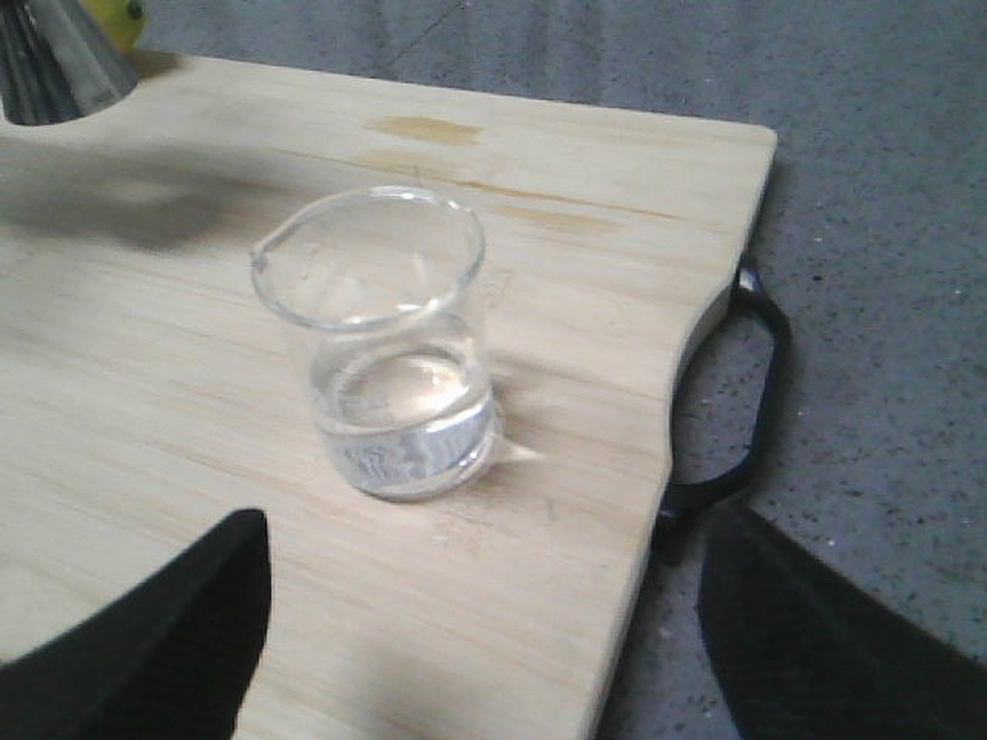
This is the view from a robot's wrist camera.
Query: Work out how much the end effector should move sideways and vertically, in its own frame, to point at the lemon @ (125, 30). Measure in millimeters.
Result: left by 176 mm / up by 88 mm
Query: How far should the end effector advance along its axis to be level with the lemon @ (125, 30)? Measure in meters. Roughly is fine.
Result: approximately 0.30 m
